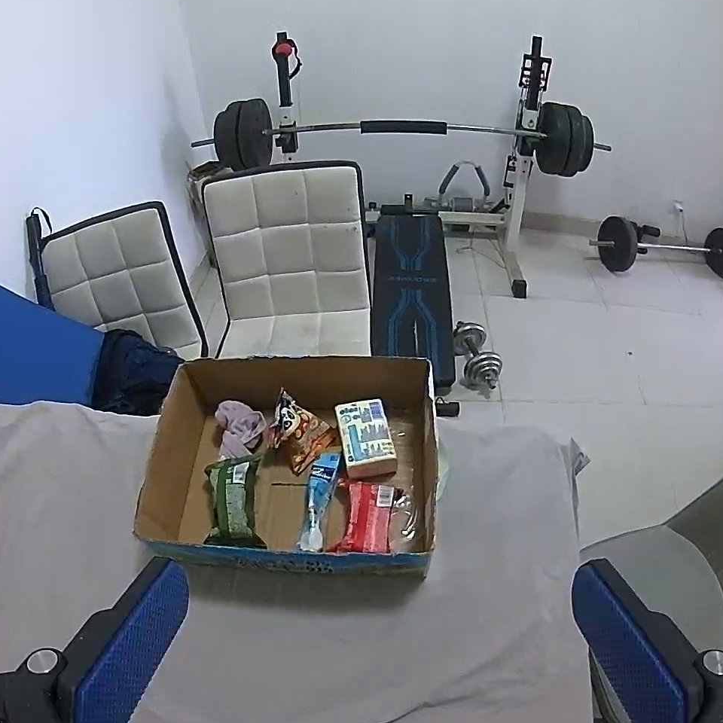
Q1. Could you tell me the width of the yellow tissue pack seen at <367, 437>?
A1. 6.5 cm.

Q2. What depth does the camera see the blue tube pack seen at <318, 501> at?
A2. 57.8 cm.

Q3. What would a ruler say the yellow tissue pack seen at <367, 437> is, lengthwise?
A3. 10.3 cm.

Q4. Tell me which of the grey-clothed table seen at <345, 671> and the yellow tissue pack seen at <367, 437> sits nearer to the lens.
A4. The grey-clothed table.

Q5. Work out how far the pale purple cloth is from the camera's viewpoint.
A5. 61.0 cm.

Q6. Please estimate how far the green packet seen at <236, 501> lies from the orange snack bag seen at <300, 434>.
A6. 12.4 cm.

